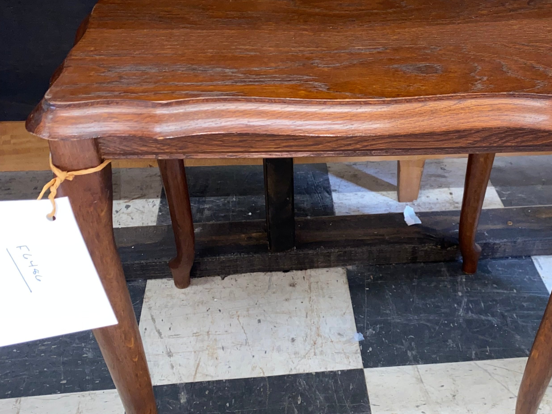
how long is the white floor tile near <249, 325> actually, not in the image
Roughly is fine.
0.29 metres.
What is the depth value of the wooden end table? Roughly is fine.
0.84 metres.
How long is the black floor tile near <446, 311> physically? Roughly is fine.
0.27 metres.
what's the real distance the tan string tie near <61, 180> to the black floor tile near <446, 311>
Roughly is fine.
0.67 metres.
